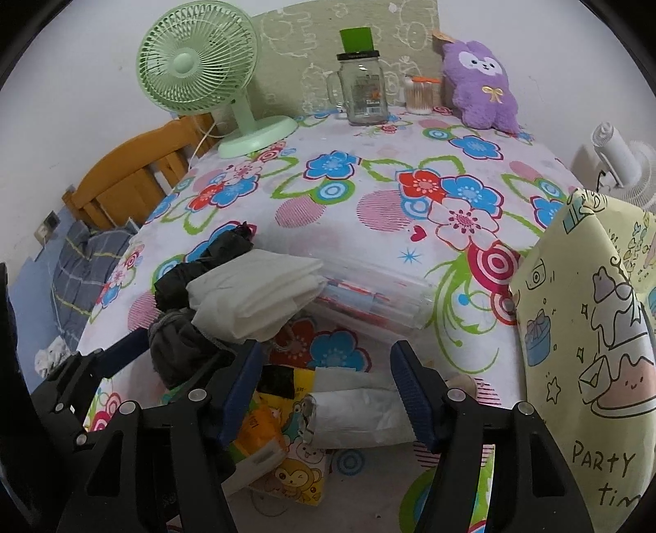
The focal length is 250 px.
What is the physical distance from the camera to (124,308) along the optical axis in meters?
0.225

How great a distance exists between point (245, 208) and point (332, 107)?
37.5cm

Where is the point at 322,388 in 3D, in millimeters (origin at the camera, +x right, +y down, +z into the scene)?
(-2, 53, 117)

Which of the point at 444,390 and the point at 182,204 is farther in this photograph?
the point at 182,204

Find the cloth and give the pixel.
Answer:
(253, 294)

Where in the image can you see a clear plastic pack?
(369, 299)

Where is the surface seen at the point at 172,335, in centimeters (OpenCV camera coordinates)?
(-9.7, 3.5, 13.6)

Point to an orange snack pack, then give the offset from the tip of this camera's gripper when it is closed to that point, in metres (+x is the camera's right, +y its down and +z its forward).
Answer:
(258,430), offset (-0.030, 0.028, -0.037)

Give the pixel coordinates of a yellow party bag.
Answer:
(594,327)

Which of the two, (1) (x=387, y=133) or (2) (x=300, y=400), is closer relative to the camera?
(2) (x=300, y=400)

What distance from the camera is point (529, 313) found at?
0.363 feet

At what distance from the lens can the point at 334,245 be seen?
21.1 cm

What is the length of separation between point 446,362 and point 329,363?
0.072 meters

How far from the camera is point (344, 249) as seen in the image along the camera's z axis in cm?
20.6

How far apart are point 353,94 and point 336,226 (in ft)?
0.919

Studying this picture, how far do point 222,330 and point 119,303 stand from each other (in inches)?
9.14

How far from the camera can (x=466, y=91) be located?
0.294 meters

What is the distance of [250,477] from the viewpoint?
0.084m

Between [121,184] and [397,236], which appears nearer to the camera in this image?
[397,236]

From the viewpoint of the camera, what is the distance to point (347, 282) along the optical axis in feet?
0.530

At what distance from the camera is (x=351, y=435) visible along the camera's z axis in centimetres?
9.5

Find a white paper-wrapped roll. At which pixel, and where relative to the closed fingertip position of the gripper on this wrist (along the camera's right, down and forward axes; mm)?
(356, 415), offset (12, 21, -32)
